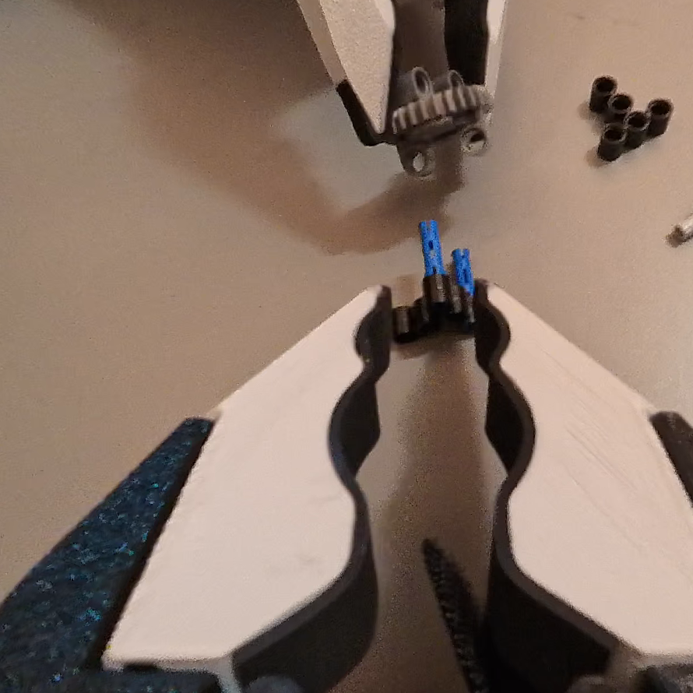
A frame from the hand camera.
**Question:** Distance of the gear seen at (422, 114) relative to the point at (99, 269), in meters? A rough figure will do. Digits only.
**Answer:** 0.11

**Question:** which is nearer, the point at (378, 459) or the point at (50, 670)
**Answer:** point at (50, 670)

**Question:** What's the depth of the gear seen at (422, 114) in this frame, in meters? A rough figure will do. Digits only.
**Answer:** 0.15

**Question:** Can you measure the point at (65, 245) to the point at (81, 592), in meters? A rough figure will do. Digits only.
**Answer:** 0.16

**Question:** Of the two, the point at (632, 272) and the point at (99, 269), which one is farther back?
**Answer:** point at (99, 269)

